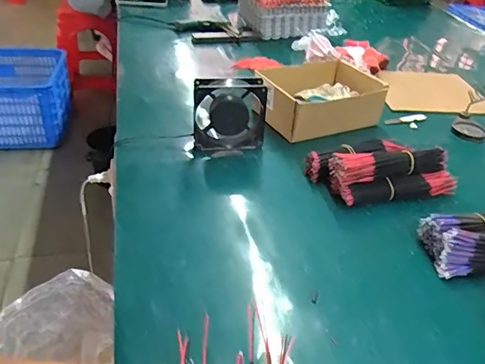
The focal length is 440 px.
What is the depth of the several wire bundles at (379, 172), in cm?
72.4
